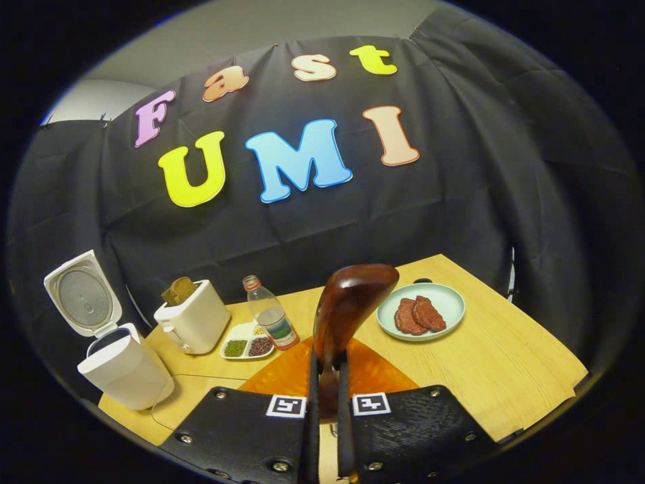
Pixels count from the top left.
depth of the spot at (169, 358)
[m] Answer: 0.424 m
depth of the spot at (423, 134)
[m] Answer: 0.686 m
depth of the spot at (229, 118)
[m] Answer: 0.684 m
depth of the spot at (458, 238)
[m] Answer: 0.734 m
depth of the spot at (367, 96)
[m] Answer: 0.665 m
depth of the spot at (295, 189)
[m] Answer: 0.753 m
